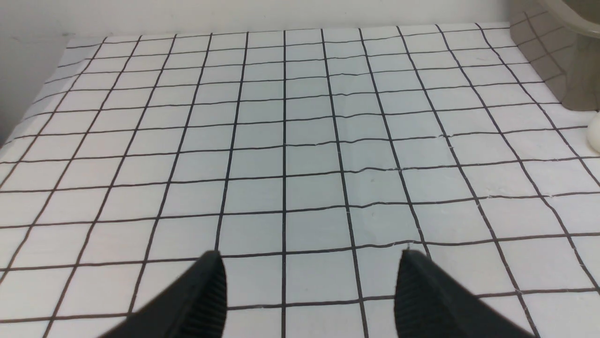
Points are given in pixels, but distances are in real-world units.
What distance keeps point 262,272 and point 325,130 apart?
15.9cm

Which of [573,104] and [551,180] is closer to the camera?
[551,180]

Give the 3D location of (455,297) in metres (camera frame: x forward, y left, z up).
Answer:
(0.089, -0.032, -0.026)

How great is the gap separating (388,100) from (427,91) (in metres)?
0.043

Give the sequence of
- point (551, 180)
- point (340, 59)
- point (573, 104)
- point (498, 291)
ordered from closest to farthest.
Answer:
point (498, 291)
point (551, 180)
point (573, 104)
point (340, 59)

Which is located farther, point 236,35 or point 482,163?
point 236,35

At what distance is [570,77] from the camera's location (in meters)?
0.369

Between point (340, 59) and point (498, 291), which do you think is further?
point (340, 59)

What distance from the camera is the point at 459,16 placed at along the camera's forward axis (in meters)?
0.533

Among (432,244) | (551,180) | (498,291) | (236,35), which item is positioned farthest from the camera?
(236,35)

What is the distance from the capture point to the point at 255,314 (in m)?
0.258

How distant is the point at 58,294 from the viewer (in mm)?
274

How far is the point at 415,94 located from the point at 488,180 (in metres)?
0.130

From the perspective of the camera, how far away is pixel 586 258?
27.5cm

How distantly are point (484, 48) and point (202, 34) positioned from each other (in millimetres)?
342

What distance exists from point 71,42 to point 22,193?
28.0cm

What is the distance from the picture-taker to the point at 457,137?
37.3 cm

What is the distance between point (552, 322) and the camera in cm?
24.5

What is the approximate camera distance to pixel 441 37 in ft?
1.674

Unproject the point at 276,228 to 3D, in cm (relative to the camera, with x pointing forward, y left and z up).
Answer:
(30.6, 1.8, -3.9)

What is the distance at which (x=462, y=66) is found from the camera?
1.508ft

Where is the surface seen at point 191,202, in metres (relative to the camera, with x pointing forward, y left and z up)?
(0.329, 0.085, -0.022)

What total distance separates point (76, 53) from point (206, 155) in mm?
276
